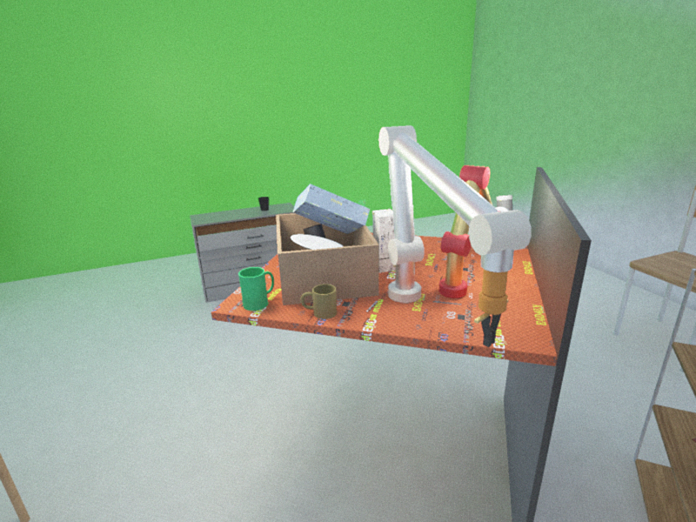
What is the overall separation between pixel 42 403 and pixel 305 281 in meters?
1.737

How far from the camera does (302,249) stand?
1661mm

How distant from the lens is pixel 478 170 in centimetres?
126.8

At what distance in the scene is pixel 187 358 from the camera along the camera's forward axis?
7.987 feet

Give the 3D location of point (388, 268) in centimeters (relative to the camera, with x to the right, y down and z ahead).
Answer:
(14.2, 2.6, 150.7)

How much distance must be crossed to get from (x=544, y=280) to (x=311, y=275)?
2.286 ft

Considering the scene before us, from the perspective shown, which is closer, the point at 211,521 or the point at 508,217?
the point at 508,217

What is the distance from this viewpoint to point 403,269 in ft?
4.181

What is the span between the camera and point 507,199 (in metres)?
1.680

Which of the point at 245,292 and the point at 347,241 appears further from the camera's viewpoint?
the point at 347,241

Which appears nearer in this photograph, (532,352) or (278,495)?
(532,352)

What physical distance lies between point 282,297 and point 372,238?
0.332 meters

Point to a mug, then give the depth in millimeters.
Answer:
[255, 288], 1252 millimeters

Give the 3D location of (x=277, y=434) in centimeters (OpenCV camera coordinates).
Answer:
(-30.8, 76.4, 188.7)

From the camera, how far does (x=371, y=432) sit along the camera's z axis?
188.1 centimetres

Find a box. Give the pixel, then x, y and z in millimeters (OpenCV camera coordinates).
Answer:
(383,237), at (120, -81, 1456)

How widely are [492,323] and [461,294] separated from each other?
409 mm

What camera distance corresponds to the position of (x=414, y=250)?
1247 millimetres

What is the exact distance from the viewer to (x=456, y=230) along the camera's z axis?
127.1 cm

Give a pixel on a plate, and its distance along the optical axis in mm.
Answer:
[314, 242], 1459 mm
